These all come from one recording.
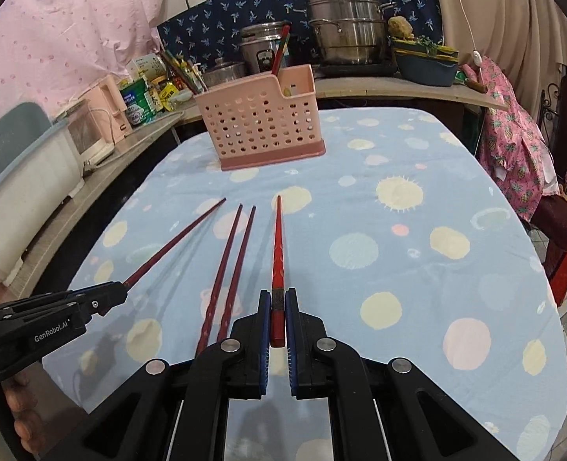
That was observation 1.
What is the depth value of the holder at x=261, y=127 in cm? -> 35.3 centimeters, roughly.
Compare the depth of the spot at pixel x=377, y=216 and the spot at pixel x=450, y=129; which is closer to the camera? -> Should be the spot at pixel x=377, y=216.
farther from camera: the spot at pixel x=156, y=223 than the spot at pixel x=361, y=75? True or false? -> false
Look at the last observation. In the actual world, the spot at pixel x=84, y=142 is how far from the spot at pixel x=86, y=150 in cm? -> Looks like 19.5 centimeters.
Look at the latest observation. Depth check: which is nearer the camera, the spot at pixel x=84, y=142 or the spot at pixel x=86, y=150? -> Closer: the spot at pixel x=86, y=150
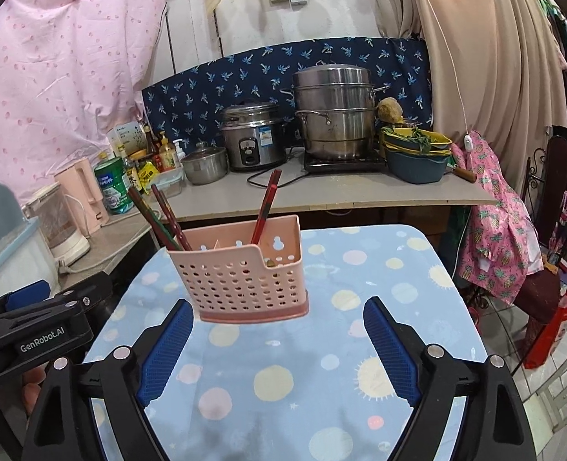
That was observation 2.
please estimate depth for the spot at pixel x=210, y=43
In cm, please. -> That's 94.4 centimeters.
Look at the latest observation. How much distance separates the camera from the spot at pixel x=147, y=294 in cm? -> 45.3 centimeters from the camera.
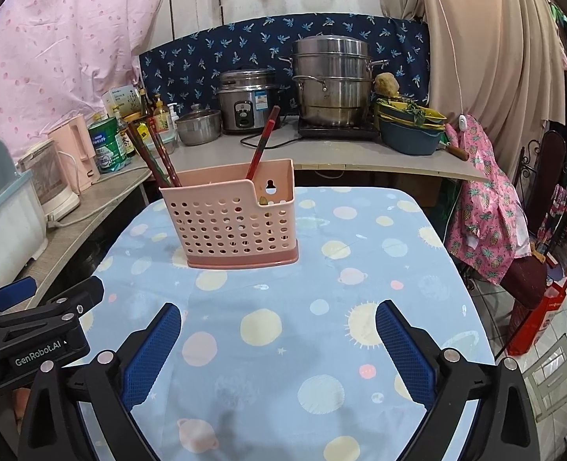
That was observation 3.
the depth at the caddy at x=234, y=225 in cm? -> Looks like 33.1 centimeters.
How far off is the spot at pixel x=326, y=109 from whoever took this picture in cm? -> I'd say 72.2 centimeters.
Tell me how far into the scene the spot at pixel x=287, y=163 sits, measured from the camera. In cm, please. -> Approximately 34.0 centimeters.
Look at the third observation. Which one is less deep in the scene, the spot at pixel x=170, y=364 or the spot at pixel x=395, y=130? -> The spot at pixel x=170, y=364 is nearer the lens.
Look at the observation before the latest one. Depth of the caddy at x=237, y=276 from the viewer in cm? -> Close to 31.9 centimeters.
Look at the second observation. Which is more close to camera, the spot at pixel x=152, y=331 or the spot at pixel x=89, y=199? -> The spot at pixel x=152, y=331, I think.
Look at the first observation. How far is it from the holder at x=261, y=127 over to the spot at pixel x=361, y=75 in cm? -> Approximately 60.3 centimeters.
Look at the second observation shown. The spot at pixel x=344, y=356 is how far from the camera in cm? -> Roughly 28.9 centimeters.
